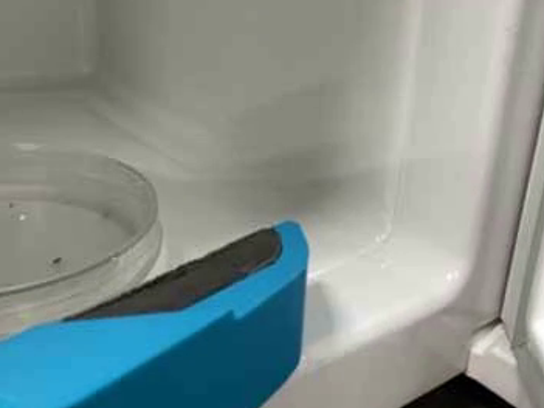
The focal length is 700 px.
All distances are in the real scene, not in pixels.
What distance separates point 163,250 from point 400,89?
8.1 centimetres

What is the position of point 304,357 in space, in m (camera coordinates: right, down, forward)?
(0.007, 0.035, 0.160)

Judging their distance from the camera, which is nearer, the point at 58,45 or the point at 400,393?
the point at 400,393

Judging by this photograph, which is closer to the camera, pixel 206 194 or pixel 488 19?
pixel 488 19

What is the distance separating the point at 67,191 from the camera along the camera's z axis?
0.211 metres

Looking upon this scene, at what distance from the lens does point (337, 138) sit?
8.65 inches

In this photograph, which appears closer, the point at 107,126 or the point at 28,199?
the point at 28,199

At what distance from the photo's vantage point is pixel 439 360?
19.2 centimetres

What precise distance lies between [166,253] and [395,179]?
2.71 inches

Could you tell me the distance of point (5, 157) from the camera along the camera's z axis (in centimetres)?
21.2

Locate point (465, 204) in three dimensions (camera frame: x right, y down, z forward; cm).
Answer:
(5.2, 0.0, 18.5)

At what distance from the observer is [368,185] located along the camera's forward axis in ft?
0.693

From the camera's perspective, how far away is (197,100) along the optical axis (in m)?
0.276

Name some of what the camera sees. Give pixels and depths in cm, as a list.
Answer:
- glossy white cabinet (264, 50): 24.1 cm

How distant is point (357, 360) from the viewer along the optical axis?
0.561 feet

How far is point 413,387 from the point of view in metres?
0.189

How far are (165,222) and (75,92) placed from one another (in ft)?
0.450
